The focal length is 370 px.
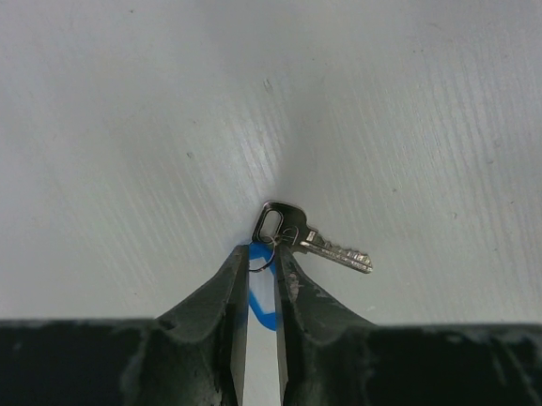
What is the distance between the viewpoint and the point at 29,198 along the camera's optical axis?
0.575 ft

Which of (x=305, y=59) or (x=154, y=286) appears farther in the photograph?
(x=154, y=286)

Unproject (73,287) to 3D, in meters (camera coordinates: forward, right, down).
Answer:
(0.190, -0.104, 0.045)

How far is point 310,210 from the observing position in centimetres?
15.0

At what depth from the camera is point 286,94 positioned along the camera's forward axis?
13.6 centimetres

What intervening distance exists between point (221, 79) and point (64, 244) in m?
0.12

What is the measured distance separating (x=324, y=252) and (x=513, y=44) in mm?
98

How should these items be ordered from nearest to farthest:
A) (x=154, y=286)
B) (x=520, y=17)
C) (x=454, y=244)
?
(x=520, y=17) → (x=454, y=244) → (x=154, y=286)

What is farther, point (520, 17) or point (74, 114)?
point (74, 114)

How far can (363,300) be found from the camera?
0.527 ft

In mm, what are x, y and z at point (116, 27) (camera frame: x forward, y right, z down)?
(139, -59, -68)

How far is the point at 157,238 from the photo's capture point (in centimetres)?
16.9

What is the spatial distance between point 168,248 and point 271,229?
0.168ft

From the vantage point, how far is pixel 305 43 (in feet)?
0.42

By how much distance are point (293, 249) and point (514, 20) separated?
11.0 centimetres

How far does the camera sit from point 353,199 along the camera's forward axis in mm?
146

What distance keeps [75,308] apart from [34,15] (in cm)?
14.3

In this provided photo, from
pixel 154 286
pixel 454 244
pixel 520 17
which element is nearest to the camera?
pixel 520 17

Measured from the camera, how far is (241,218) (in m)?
0.16

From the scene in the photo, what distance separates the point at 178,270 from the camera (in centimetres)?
17.4

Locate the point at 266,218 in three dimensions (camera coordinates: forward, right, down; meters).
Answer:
(0.155, -0.002, 0.006)

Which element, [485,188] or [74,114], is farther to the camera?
[74,114]

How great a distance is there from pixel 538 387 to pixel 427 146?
11.5 cm
